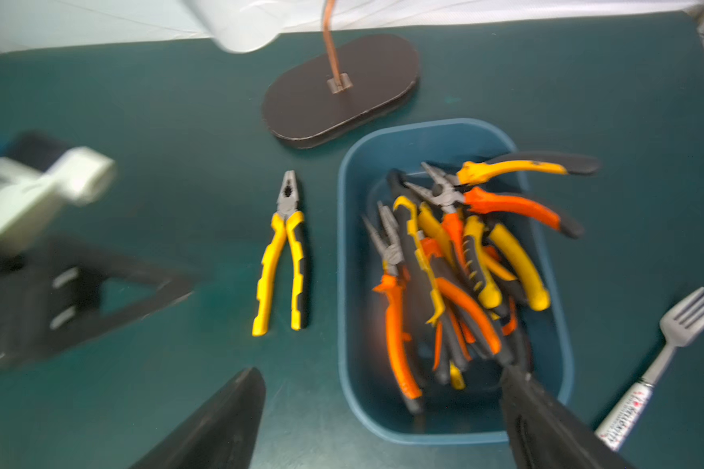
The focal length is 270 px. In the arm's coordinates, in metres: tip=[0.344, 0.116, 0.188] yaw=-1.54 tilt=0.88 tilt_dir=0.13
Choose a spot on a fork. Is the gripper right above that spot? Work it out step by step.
Fork: at (685, 320)
Spot straight below the gripper: (400, 373)
Error right in the image ≈ 0.257 m
Error up in the image ≈ 0.041 m
Image right, in the arm's axes = (cos(yaw), sin(yaw)) = (cos(-1.54), sin(-1.54)) = (0.031, -1.000)
Image up, in the arm's axes = (-sin(yaw), cos(yaw)) = (1.000, 0.031)
Move = error right · image right + error up · image up = 0.257 · (0.031, -1.000) + 0.041 · (1.000, 0.031) = (0.049, -0.256) m
Target = tip + move = (0.344, 0.116) + (0.049, -0.256) = (0.393, -0.140) m
Distance to move = √(0.049² + (-0.256)²) = 0.261 m
Lined up (within 0.02 m)? 0.261 ≥ 0.02, so no
